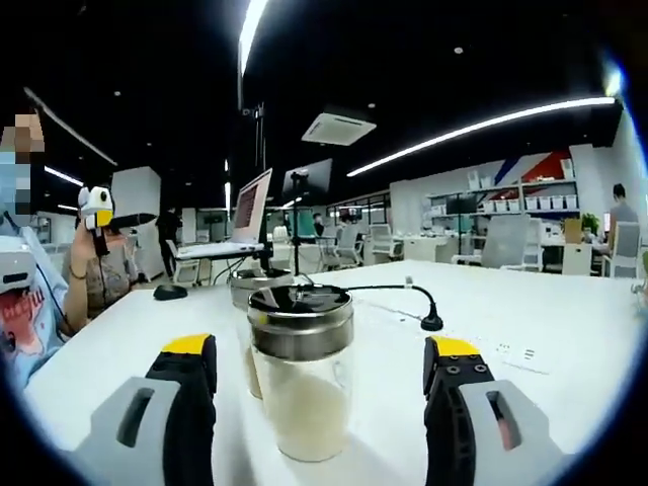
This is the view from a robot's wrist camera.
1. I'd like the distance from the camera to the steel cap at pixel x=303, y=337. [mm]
81 millimetres
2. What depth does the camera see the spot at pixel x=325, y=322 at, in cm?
8.4 centimetres
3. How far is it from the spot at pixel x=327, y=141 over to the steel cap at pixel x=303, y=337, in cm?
376.0 centimetres
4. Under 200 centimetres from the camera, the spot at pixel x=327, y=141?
no
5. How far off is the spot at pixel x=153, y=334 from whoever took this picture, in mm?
245 millimetres
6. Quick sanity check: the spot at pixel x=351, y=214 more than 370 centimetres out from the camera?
yes
